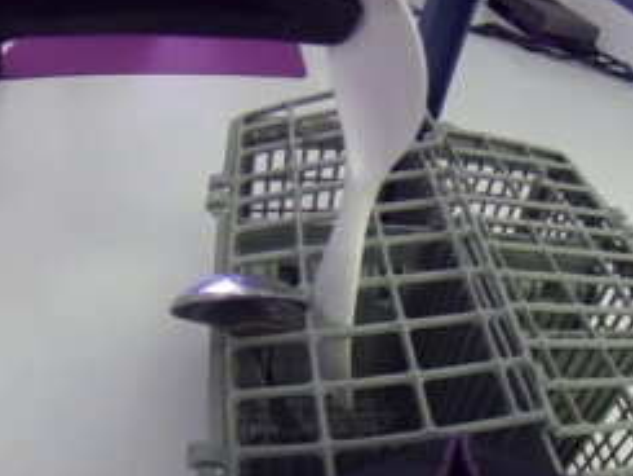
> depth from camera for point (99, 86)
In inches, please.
About 20.8 in.
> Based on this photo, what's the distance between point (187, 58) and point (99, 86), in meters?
Around 0.111 m.
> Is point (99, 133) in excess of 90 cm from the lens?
Nope.
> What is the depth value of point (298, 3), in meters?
Maybe 0.091 m.
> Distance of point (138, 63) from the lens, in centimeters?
Somewhere near 57.8 cm.
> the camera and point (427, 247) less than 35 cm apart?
Yep.
